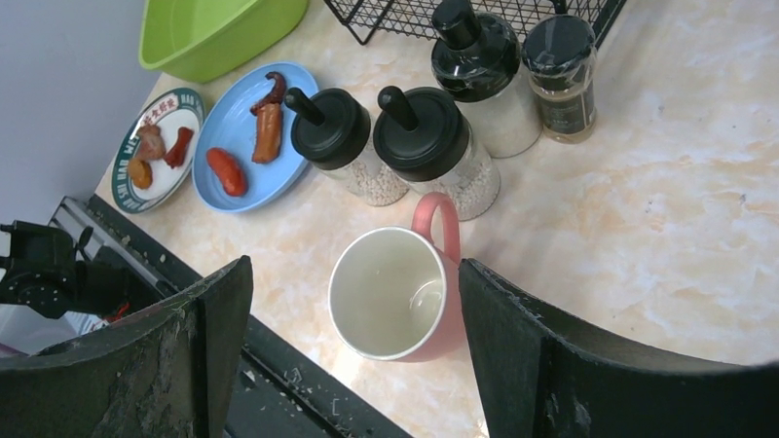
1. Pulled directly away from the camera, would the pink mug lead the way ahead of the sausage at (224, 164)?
No
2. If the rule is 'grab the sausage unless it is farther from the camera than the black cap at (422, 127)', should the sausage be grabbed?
No
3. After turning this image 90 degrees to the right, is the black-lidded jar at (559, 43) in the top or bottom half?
Bottom
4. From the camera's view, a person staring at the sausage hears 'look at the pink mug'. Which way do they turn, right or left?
Right
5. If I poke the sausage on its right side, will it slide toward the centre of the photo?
No
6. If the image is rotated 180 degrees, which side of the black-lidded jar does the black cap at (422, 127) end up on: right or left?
Right
